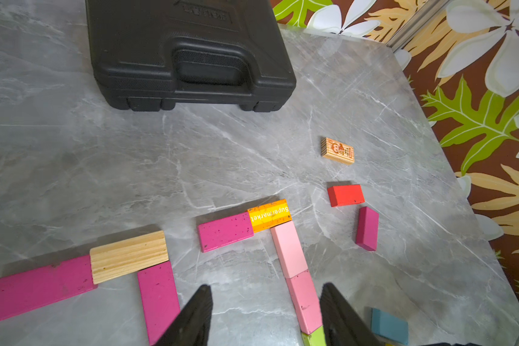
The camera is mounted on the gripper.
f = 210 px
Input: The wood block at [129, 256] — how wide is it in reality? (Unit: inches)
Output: My estimate is 1.1 in.
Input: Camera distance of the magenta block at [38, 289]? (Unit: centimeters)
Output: Its depth is about 16.0 cm.
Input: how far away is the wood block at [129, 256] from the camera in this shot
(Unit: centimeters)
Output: Roughly 19.0 cm.
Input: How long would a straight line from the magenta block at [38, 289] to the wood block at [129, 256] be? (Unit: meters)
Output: Around 0.061 m.
